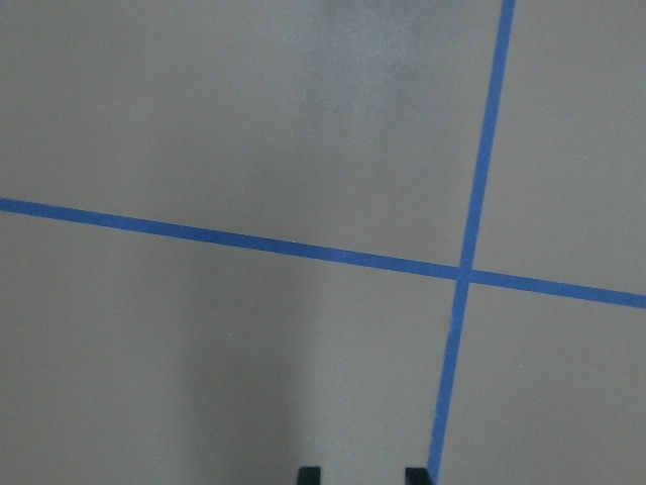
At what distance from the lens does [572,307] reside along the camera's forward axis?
0.36m

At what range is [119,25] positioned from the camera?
14.50 inches

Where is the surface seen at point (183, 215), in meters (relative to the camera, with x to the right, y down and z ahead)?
(-0.108, -0.020, 0.365)

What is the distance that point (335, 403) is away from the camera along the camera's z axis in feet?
1.19

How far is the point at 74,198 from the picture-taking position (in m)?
0.36

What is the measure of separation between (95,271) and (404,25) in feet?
1.02

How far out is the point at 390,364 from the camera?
0.36m

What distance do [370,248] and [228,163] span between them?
0.426 ft

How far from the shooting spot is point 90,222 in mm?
364

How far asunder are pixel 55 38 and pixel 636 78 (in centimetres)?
46.2

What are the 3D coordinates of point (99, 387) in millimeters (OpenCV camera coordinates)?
(-172, 112, 361)

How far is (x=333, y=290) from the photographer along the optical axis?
1.196 ft

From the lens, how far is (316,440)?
1.186 feet

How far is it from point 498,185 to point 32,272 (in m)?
0.37

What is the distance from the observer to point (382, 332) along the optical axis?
364mm

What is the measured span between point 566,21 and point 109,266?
409 millimetres

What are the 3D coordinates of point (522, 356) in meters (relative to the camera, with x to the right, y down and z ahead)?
(0.156, 0.089, 0.364)

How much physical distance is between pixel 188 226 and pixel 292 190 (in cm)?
8.6
